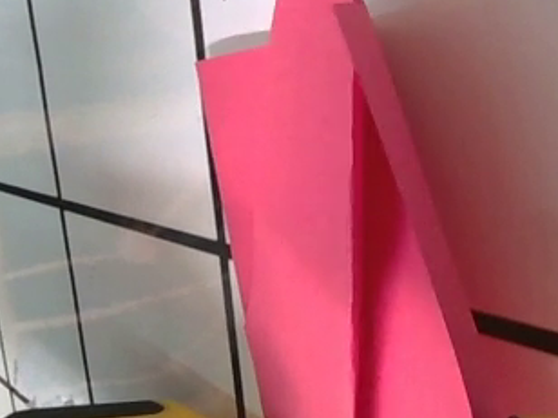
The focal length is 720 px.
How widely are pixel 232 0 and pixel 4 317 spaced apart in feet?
0.774

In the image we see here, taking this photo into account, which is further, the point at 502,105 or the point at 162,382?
the point at 162,382

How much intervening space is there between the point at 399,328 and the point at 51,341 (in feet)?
0.660

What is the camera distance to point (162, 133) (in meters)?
0.187

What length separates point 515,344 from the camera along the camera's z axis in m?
0.110

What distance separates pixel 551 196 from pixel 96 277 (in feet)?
0.571

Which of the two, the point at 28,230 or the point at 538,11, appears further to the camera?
the point at 28,230

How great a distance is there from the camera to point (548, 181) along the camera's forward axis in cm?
10.0

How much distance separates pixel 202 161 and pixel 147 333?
2.72 inches

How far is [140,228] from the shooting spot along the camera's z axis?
0.209 m

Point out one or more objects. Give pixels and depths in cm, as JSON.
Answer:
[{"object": "upright folds", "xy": [345, 295], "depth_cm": 13.1}]

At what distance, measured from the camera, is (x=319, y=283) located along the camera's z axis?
137mm

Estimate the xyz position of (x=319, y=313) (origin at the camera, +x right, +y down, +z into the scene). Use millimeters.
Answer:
(8, 20, 139)

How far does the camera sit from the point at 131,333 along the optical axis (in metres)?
0.229

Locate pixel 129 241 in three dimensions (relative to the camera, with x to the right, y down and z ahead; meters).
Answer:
(-0.043, 0.009, 0.217)

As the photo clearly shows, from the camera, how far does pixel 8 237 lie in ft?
1.013

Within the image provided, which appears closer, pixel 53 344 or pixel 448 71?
pixel 448 71

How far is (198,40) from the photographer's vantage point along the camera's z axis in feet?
0.543
